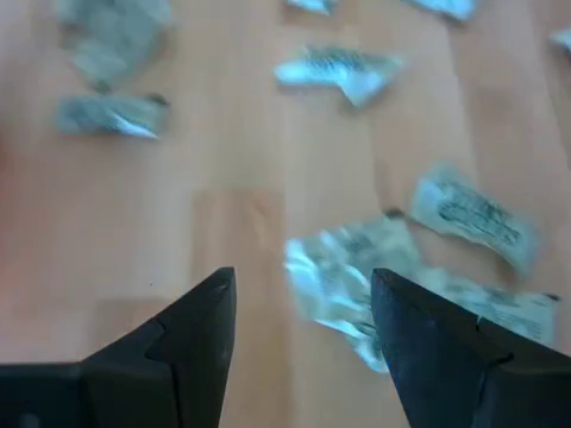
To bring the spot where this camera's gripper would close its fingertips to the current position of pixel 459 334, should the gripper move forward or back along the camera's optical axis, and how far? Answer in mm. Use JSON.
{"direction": "back", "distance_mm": 42}

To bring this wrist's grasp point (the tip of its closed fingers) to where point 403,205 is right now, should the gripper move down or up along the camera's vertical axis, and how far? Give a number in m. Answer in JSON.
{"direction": "up", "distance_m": 0.024}

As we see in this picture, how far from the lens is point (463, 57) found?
0.653 feet

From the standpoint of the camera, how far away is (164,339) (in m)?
0.064

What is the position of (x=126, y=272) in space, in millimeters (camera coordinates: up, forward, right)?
(-26, 168, -71)

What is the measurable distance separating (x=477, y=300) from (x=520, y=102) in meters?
0.103

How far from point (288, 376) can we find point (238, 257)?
5.3 centimetres

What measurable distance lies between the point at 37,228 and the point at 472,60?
228mm

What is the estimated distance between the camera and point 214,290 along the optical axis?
88 mm

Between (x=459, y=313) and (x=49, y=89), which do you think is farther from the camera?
(x=49, y=89)

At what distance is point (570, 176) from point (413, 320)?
0.148 meters

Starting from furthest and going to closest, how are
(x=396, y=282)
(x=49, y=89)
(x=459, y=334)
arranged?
(x=49, y=89)
(x=396, y=282)
(x=459, y=334)

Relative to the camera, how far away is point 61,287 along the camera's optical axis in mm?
166

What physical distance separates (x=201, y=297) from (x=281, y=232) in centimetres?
9.1

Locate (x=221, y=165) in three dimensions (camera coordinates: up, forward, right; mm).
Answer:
(23, 182, -30)

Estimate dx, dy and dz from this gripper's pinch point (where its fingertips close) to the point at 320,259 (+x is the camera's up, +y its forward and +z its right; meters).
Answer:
(0.001, 0.053, 0.009)

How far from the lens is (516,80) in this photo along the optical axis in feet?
0.639

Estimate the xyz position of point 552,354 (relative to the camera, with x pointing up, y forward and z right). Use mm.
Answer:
(-22, 62, 42)

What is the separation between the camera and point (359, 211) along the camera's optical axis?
0.175m

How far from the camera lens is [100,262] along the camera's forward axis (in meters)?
0.169

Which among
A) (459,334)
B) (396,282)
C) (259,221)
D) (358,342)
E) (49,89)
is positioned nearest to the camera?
(459,334)

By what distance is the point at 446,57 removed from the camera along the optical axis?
0.653 ft

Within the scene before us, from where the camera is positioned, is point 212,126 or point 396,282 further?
point 212,126

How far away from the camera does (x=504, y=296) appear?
0.154 meters

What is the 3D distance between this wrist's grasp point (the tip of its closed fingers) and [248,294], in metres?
0.061

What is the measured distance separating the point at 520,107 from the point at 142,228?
7.45 inches

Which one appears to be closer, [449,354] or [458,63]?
[449,354]
